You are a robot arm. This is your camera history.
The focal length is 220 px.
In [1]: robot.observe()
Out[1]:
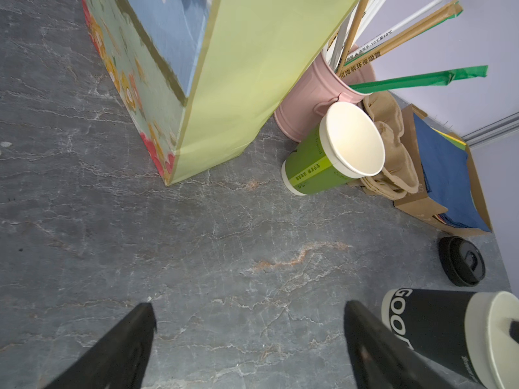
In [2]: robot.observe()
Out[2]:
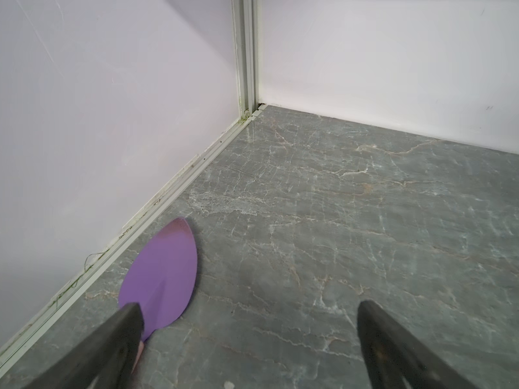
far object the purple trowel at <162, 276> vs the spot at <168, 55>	spot at <168, 55>
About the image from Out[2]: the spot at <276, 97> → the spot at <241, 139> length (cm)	17
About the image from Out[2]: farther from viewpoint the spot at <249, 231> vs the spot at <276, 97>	spot at <276, 97>
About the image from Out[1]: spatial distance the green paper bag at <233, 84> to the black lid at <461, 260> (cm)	52
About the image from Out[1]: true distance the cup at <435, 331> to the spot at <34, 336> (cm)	38
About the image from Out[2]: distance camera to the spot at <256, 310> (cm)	20
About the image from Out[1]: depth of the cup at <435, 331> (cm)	25
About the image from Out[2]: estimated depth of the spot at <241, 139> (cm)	38
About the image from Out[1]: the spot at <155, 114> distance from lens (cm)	17
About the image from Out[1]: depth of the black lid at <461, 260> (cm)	43
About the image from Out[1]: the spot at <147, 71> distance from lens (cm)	15
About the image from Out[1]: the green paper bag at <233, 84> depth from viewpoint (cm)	14
